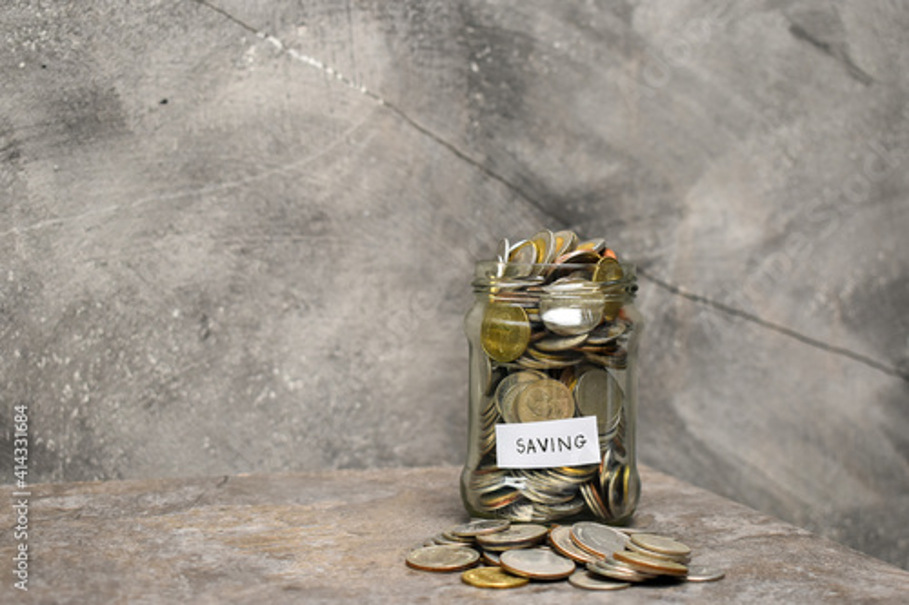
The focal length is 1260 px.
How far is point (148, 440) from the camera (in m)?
0.536
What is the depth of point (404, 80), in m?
0.559
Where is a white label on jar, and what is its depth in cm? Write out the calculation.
Position in the image: (548, 444)
Edge pixels: (497, 447), (599, 440)
Span in pixels = √((599 - 497)² + (447 - 440)²) = 102 px
Real span ≈ 3.5 cm
Depth = focal length × real span / span in pixels = 1260 × 3.5 / 102 = 43.2 cm
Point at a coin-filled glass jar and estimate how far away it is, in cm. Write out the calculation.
Position in the image: (551, 389)
Edge pixels: (548, 520), (555, 258)
Span in pixels = √((555 - 548)² + (520 - 258)²) = 262 px
Real span ≈ 9.2 cm
Depth = focal length × real span / span in pixels = 1260 × 9.2 / 262 = 44.2 cm
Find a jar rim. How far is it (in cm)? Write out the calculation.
Position in the image: (542, 273)
Edge pixels: (475, 273), (637, 277)
Span in pixels = √((637 - 475)² + (277 - 273)²) = 162 px
Real span ≈ 5.7 cm
Depth = focal length × real span / span in pixels = 1260 × 5.7 / 162 = 44.3 cm
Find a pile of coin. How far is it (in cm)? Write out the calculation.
Position in the image: (555, 556)
Edge pixels: (409, 553), (722, 575)
Span in pixels = √((722 - 409)² + (575 - 553)²) = 314 px
Real span ≈ 10.1 cm
Depth = focal length × real span / span in pixels = 1260 × 10.1 / 314 = 40.5 cm
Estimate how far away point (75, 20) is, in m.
0.522
